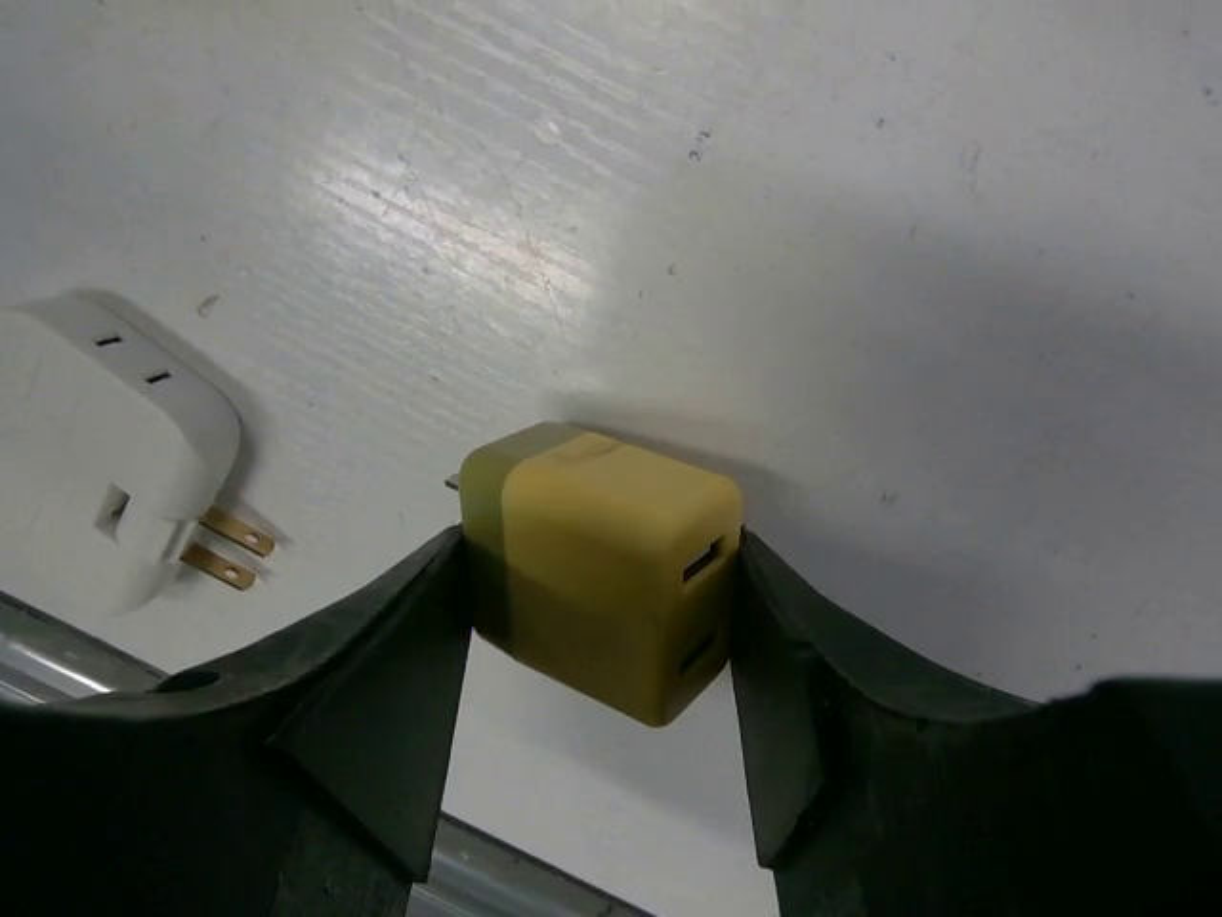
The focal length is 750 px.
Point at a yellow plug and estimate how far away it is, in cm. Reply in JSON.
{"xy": [600, 539], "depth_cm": 11.7}
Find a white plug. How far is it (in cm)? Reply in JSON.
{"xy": [121, 440], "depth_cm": 15.8}
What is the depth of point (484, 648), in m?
0.18
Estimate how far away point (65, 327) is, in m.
0.15
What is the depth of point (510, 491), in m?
0.12
